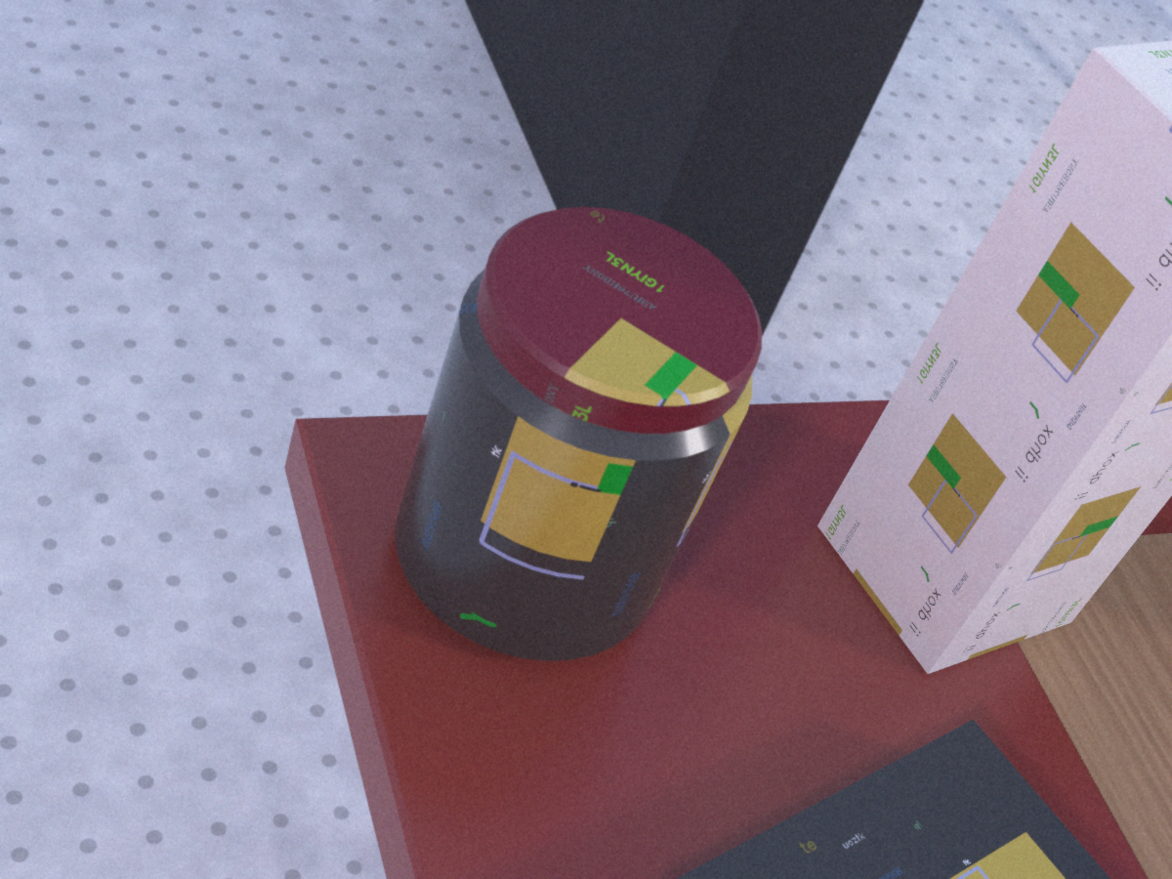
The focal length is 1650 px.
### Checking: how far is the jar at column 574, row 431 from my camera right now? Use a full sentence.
The distance between the lens and the jar at column 574, row 431 is 449 mm.

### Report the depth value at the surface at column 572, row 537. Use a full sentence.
The camera sees the surface at column 572, row 537 at a depth of 473 mm.

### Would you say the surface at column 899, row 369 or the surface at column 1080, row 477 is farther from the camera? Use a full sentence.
Looking at the surface at column 899, row 369 and the surface at column 1080, row 477, the one further back is the surface at column 899, row 369.

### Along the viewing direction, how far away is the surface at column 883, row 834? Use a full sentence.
Looking through the camera, the surface at column 883, row 834 is about 484 mm away.

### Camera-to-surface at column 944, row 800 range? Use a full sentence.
Judging by eye, the surface at column 944, row 800 is 499 mm from the camera.

